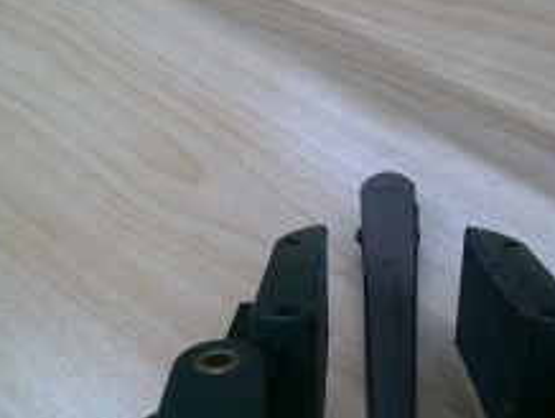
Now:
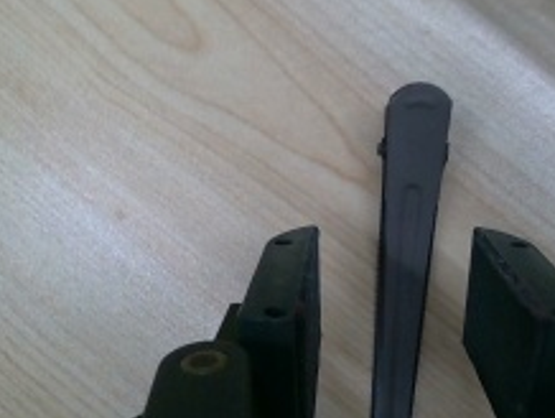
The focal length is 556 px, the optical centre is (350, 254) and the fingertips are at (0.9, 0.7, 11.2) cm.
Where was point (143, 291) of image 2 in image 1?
[138, 394]
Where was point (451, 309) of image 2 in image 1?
[443, 383]
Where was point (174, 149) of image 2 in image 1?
[174, 259]
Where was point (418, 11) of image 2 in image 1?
[384, 134]
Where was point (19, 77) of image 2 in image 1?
[43, 214]
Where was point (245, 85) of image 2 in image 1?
[238, 202]
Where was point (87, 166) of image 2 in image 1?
[95, 282]
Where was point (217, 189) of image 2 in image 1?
[211, 291]
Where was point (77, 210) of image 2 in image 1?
[82, 322]
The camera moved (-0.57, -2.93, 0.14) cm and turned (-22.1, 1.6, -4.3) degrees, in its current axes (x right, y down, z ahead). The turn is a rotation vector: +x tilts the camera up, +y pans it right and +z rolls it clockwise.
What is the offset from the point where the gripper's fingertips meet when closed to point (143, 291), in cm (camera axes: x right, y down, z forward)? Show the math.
Same point in image 1: (138, 394)
Lens distortion: small
With the camera's turn undone = (138, 394) rotated by (22.1, -1.6, 4.3) degrees = (122, 160)
Parallax in y = 160 - 291 = -131 px
Pixels from centre = 160 - 254 = -94 px
Depth = (focal length · move down - pixels from centre · move ahead) / parallax = (556 · (-2.93) - (-94) · 0.14) / (-131) = (-1629.08 - (-13.16)) / (-131) = -1615.92 / (-131) = 12.3 cm
Right of the camera = (x - centre x) · depth / focal length = (143 - 350) · 12.3 / 556 = -4.6 cm
Down from the camera = (y - centre y) · depth / focal length = (291 - 254) · 12.3 / 556 = 0.8 cm
From the fingertips = (right, down, depth) - fingertips = (-4.6, 0.8, 12.3) - (0.9, 0.7, 11.2) = (-5.5, 0.1, 1.1) cm
Between the fingers? no
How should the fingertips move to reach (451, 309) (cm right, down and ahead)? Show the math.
Same point in image 1: (443, 383)
Lens distortion: small
With the camera's turn undone = (443, 383) rotated by (22.1, -1.6, 4.3) degrees = (424, 172)
Parallax in y = 172 - 309 = -137 px
Pixels from centre = 172 - 254 = -82 px
Depth = (focal length · move down - pixels from centre · move ahead) / parallax = (556 · (-2.93) - (-82) · 0.14) / (-137) = (-1629.08 - (-11.48)) / (-137) = -1617.6 / (-137) = 11.8 cm
Right of the camera = (x - centre x) · depth / focal length = (451 - 350) · 11.8 / 556 = 2.1 cm
Down from the camera = (y - centre y) · depth / focal length = (309 - 254) · 11.8 / 556 = 1.2 cm
From the fingertips = (right, down, depth) - fingertips = (2.1, 1.2, 11.8) - (0.9, 0.7, 11.2) = (1.2, 0.5, 0.6) cm
Between the fingers? yes
